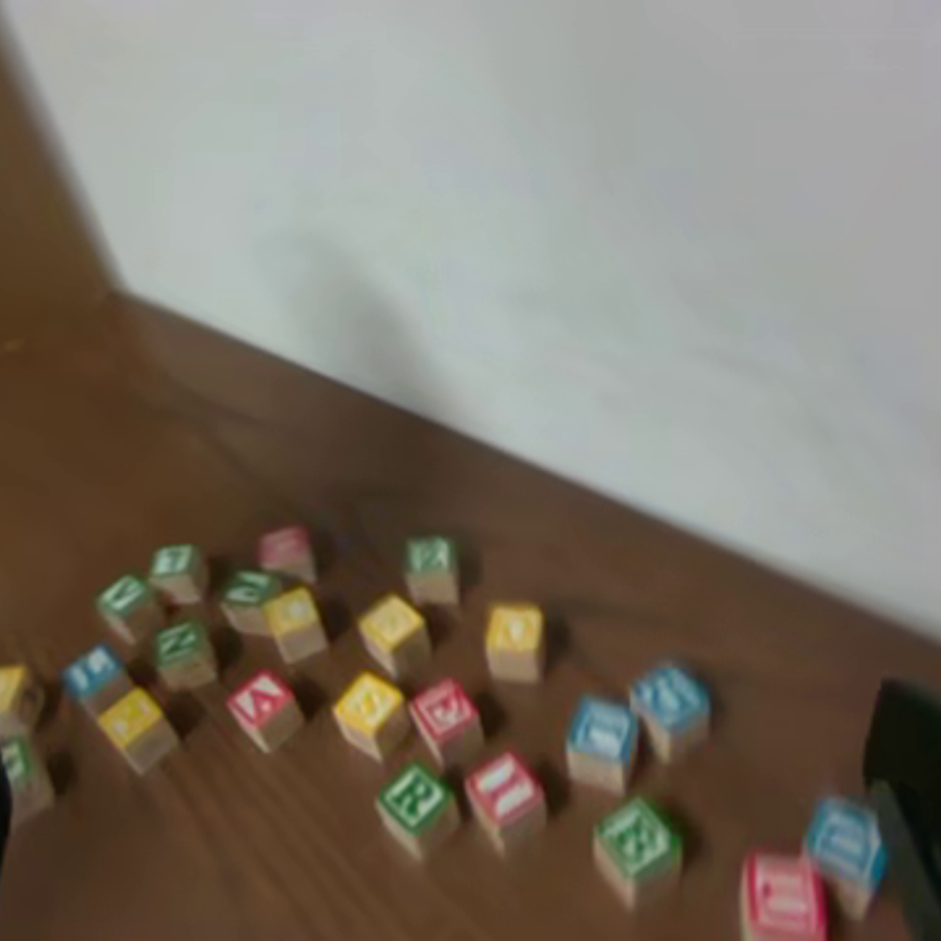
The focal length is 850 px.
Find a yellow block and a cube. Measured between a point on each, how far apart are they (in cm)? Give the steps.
Yellow block: pixel (372, 701), depth ≈ 47.7 cm
Cube: pixel (605, 722), depth ≈ 44.0 cm
Offset in the image plane ≈ 12.2 cm
Depth offset = 47.7 - 44.0 = 3.7 cm
Straight-line distance = sqrt(offset in the image plane^2 + depth offset^2) = sqrt(12.2^2 + 3.7^2) = 12.7 cm
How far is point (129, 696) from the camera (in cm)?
51.1
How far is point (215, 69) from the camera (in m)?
0.637
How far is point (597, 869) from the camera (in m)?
0.415
